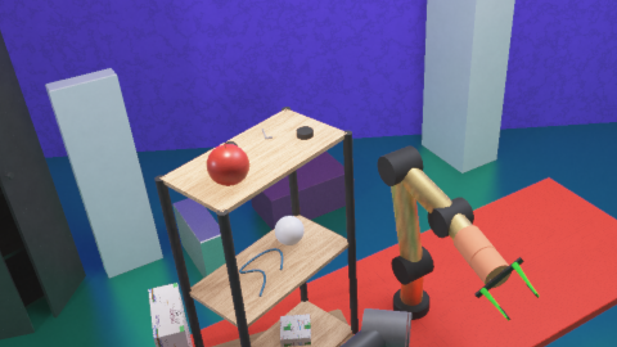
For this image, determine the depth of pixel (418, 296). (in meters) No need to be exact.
1.7
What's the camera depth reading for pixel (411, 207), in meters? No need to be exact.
1.6
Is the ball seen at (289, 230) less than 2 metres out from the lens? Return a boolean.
true
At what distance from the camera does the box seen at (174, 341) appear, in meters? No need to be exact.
1.4
